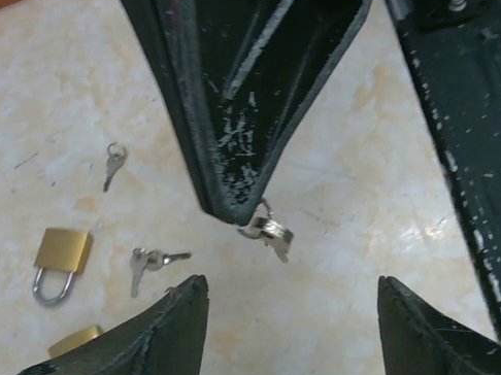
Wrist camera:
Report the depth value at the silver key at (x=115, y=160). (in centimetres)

About 37 cm

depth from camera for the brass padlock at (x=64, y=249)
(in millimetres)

About 329 mm

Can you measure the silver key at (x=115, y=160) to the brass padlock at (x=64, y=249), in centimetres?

About 8 cm

